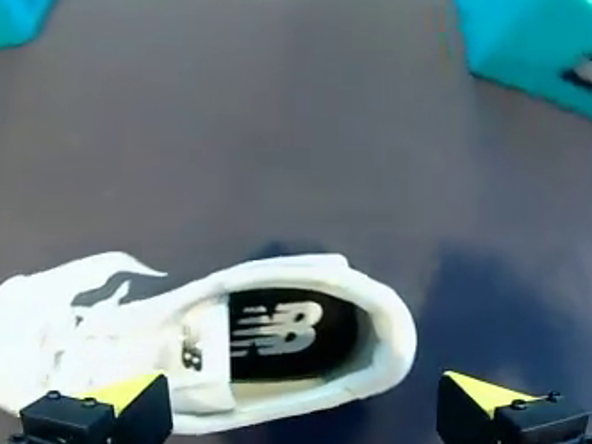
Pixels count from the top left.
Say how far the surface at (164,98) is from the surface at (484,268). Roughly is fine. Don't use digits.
two hundred eighty-four millimetres
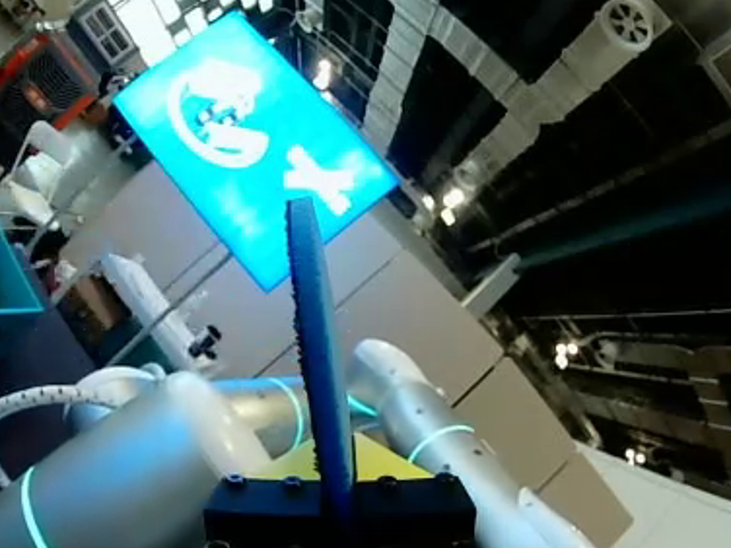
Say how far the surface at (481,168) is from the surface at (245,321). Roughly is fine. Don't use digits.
five thousand eighteen millimetres
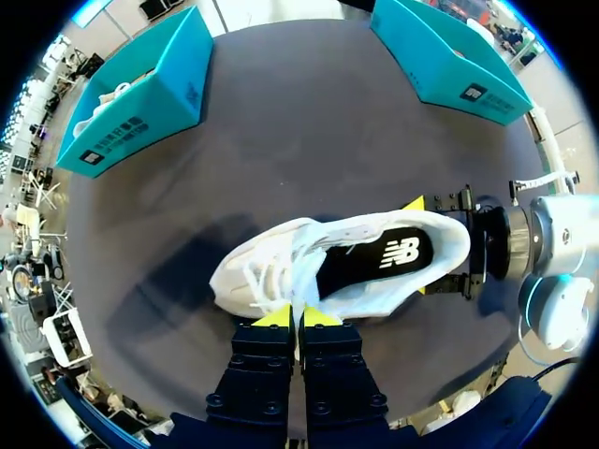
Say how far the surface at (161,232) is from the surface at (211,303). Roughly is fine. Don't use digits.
one hundred forty-two millimetres
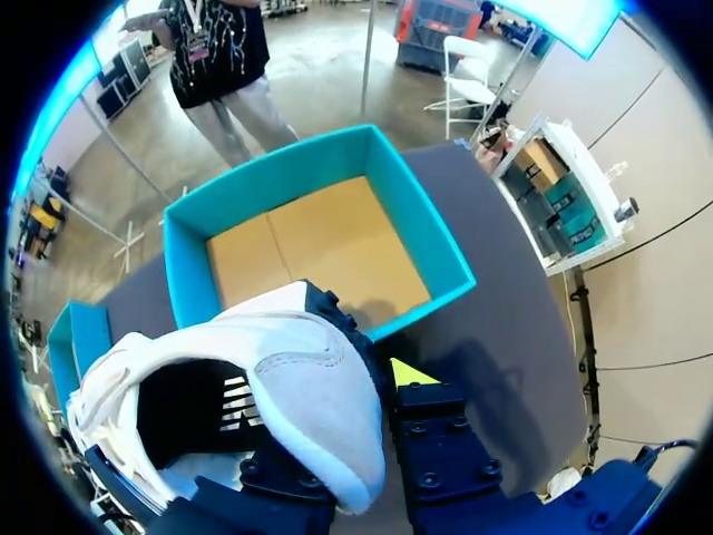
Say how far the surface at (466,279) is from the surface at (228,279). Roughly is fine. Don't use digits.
three hundred ninety-one millimetres
